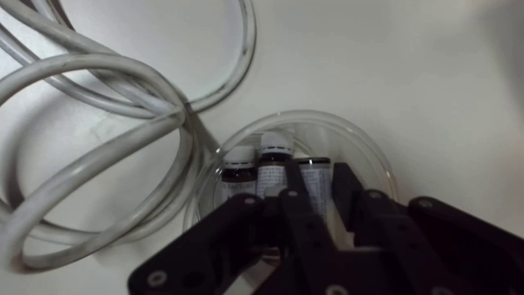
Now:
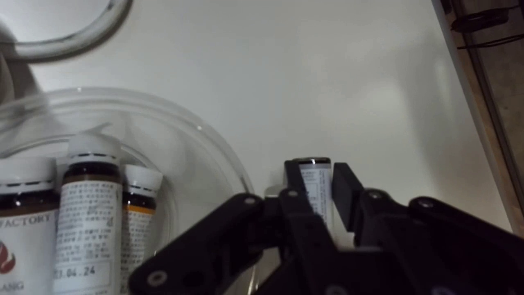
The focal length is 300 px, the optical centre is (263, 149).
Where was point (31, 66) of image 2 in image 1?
[199, 115]
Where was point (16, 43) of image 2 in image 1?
[190, 102]
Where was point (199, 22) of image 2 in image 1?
[308, 42]
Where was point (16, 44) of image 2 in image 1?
[190, 103]
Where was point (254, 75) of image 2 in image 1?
[359, 78]
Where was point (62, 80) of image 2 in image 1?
[220, 120]
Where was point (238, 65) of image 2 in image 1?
[344, 73]
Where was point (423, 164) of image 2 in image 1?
out of view
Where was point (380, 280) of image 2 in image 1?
on the gripper
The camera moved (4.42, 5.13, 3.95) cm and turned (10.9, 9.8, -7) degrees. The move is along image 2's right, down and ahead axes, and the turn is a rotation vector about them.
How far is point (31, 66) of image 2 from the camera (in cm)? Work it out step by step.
Match in image 1: (199, 115)
Lens distortion: small
Corrected for the turn = (199, 115) rotated by (-10.9, -9.8, 7) degrees = (145, 161)
Shift in x = 145 - 31 = 114 px
Pixels from centre = 145 - 263 = -118 px
Depth = (focal length · move right - pixels from centre · move ahead) / shift = (300 · 4.42 - (-118) · 3.95) / 114 = (1326 - (-466.1)) / 114 = 1792.1 / 114 = 15.7 cm
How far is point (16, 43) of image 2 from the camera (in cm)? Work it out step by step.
Match in image 1: (190, 102)
Lens distortion: small
Corrected for the turn = (190, 102) rotated by (-10.9, -9.8, 7) degrees = (137, 146)
Shift in x = 137 - 16 = 121 px
Pixels from centre = 137 - 263 = -126 px
Depth = (focal length · move right - pixels from centre · move ahead) / shift = (300 · 4.42 - (-126) · 3.95) / 121 = (1326 - (-497.7)) / 121 = 1823.7 / 121 = 15.1 cm
